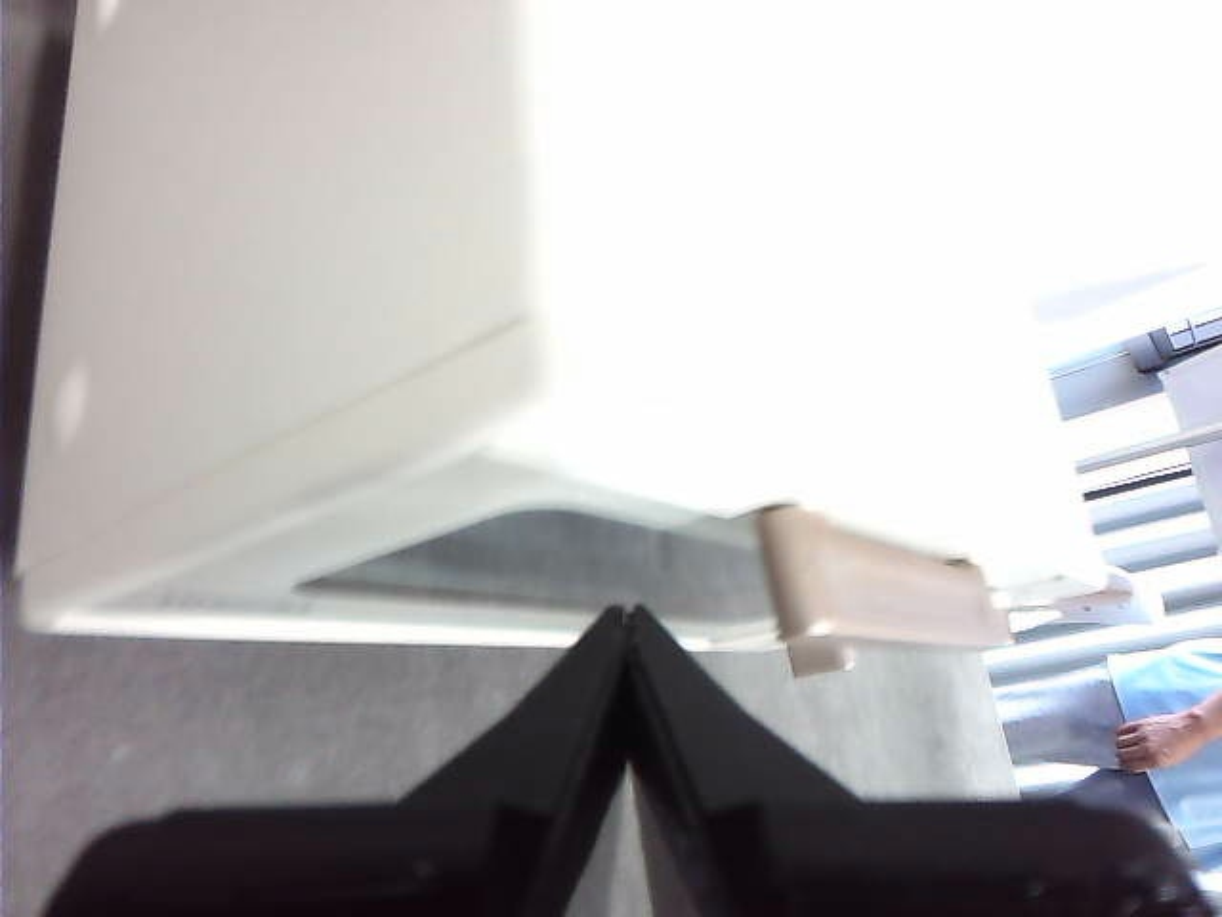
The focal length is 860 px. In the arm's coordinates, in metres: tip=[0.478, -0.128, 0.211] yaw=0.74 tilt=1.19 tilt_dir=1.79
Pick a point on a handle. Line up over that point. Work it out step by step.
Handle: pixel (869, 591)
Going straight down, the gripper lands at: (58, 830)
Gap right in the picture: about 0.079 m
Gap up in the picture: about 0.039 m
Picture right, in the arm's axes = (cos(yaw), sin(yaw)) = (cos(0.74), sin(0.74)) = (0.738, 0.674)
Picture up, in the arm's axes = (-sin(yaw), cos(yaw)) = (-0.674, 0.738)
Move = gap right * picture right + gap up * picture up = 0.079 * (0.738, 0.674) + 0.039 * (-0.674, 0.738) = (0.032, 0.082) m
Goal = tip + move = (0.478, -0.128) + (0.032, 0.082) = (0.510, -0.046) m
Length of the move = sqrt(0.032^2 + 0.082^2) = 0.088 m
Lined up already (within 0.02 m)? 0.088 >= 0.02, so no
